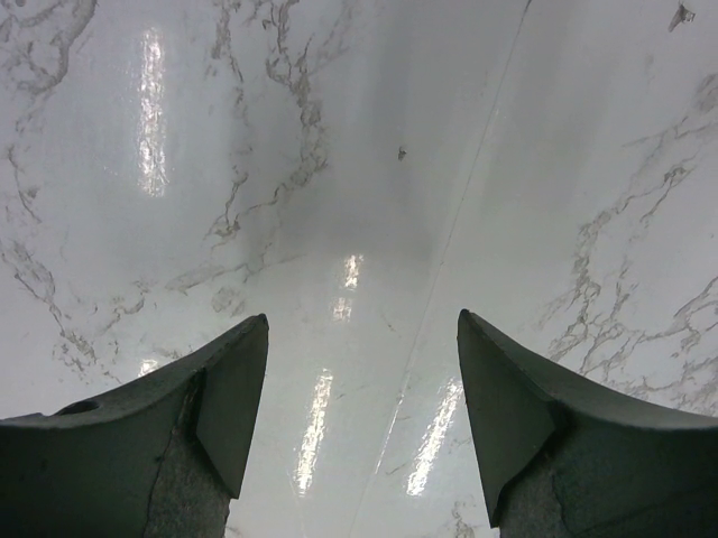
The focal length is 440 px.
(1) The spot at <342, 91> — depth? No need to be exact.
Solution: That's 14 centimetres.
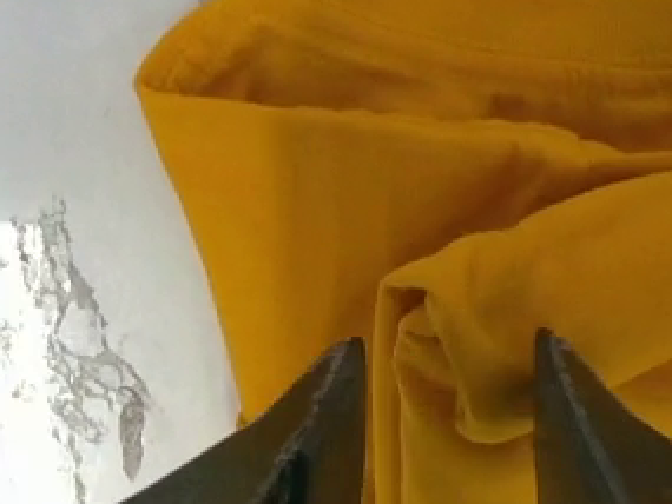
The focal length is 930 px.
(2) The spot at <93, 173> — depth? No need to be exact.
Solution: That's 20 centimetres.
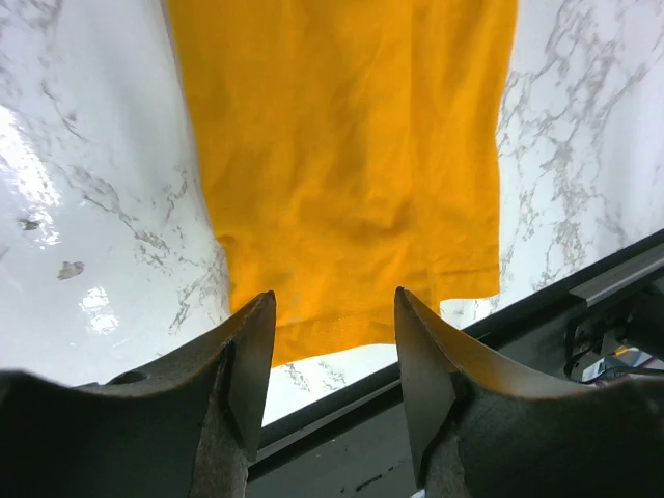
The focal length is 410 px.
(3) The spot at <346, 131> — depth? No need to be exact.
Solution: That's 20 centimetres.
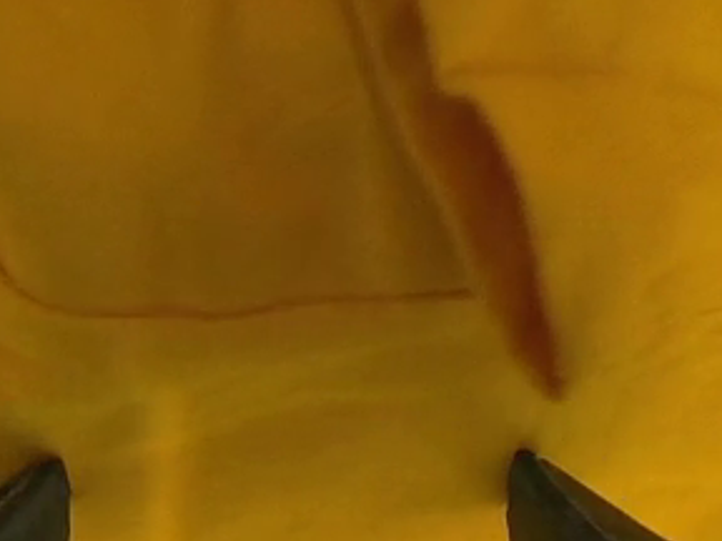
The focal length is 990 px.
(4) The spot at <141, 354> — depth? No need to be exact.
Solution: That's 13 centimetres.
